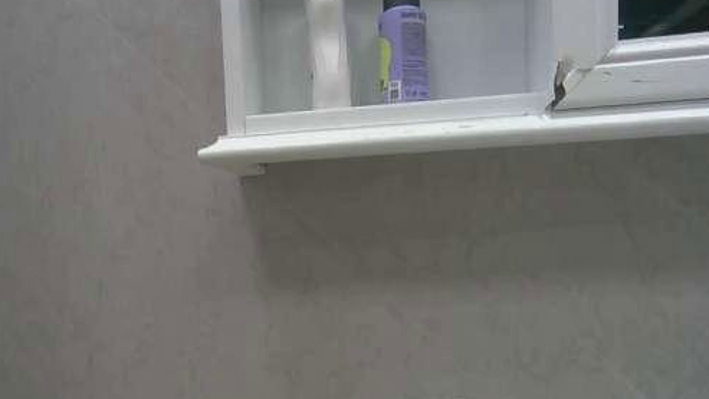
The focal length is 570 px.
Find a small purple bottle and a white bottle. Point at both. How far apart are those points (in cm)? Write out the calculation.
Small purple bottle: at (401, 25), depth ≈ 49.1 cm
White bottle: at (325, 12), depth ≈ 49.6 cm
Difference across the image ≈ 6.8 cm
Depth difference = 49.6 - 49.1 = 0.5 cm
Straight-line distance = √(difference across the image² + depth difference²) = √(6.8² + 0.5²) = 6.8 cm
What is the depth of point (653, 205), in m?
0.527
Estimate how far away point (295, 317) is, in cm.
59.5
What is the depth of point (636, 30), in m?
0.483
